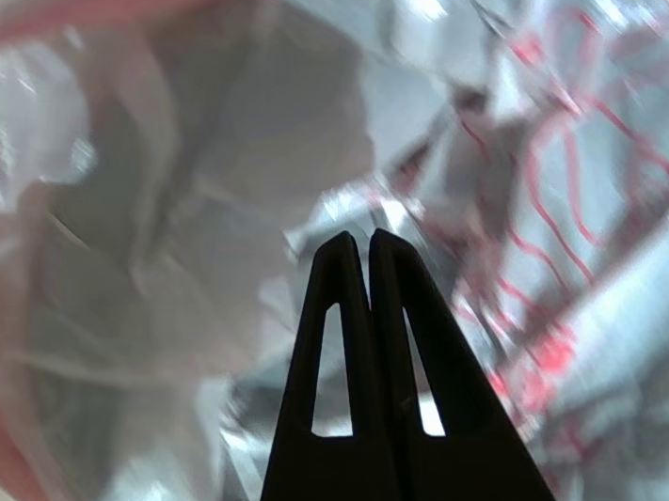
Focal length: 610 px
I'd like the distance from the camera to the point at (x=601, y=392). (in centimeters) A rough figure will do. 24 centimeters.
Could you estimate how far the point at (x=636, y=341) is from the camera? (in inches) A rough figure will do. 9 inches.
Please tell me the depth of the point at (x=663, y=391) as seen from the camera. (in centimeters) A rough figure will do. 23 centimeters.
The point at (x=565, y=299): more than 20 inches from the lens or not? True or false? False.
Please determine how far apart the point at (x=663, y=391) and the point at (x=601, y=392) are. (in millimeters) 21 millimeters.
